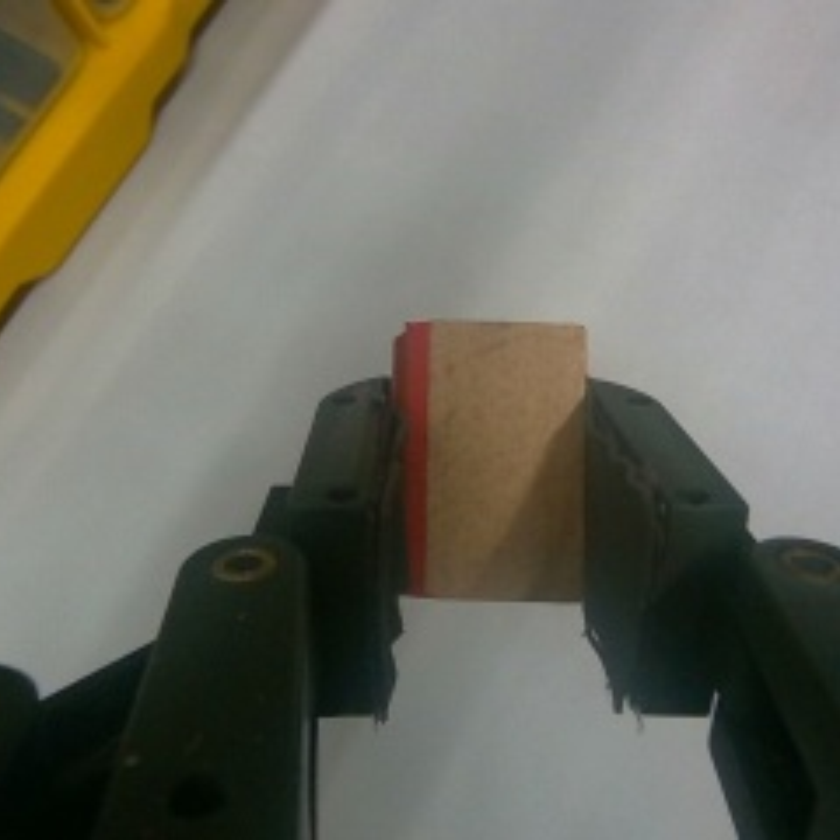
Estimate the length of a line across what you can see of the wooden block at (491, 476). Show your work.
Real span ≈ 3.3 cm
Edge pixels: (491, 323), (491, 600)
Apparent span = 600 - 323 = 277 px
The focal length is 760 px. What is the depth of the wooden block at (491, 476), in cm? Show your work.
Distance = focal length * real span / apparent span = 760 * 3.3 / 277 = 9.1 cm
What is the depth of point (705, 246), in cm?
19.6
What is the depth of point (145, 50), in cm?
20.4
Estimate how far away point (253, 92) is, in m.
0.23
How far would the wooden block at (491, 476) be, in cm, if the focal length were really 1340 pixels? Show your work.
Distance = focal length * real span / apparent span = 1340 * 3.3 / 277 = 16.0 cm
